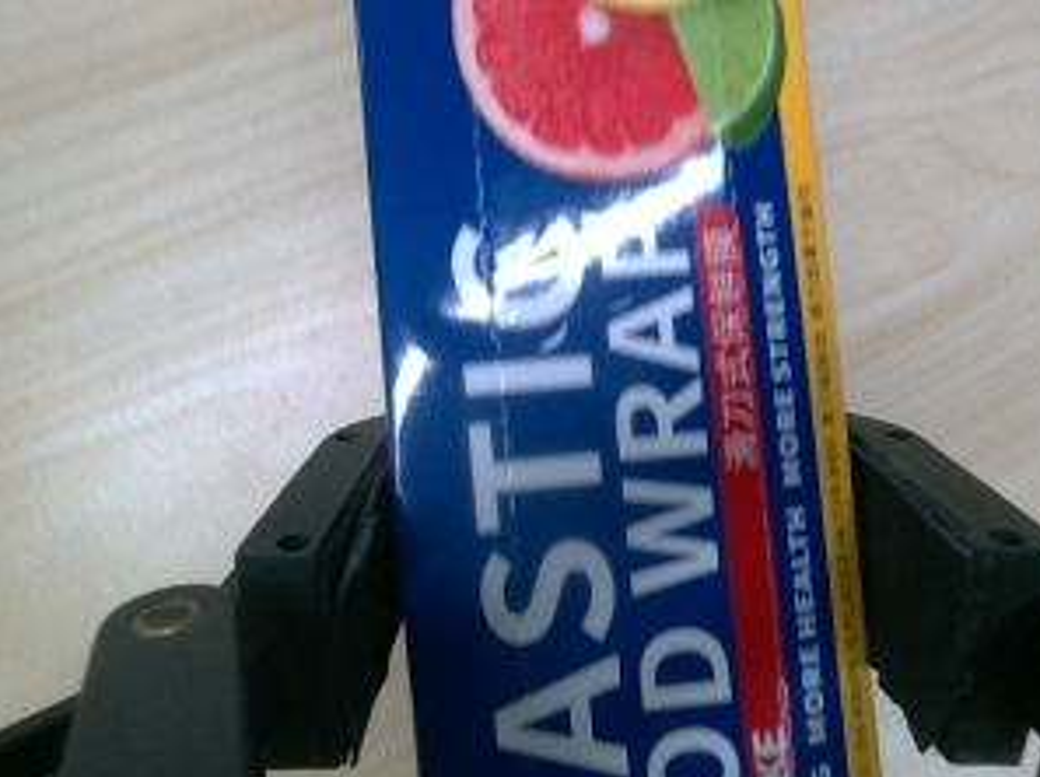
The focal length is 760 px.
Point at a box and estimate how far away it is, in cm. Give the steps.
Position in the image: (632, 610)
Edges: (394, 437), (837, 400)
Span in the image = √((837 - 394)² + (437 - 400)²) = 445 px
Actual span ≈ 4.7 cm
Distance from the camera = focal length × actual span / span in the image = 760 × 4.7 / 445 = 8.0 cm
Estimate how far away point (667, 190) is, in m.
0.082
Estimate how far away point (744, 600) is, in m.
0.078
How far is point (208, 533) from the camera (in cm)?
12.8
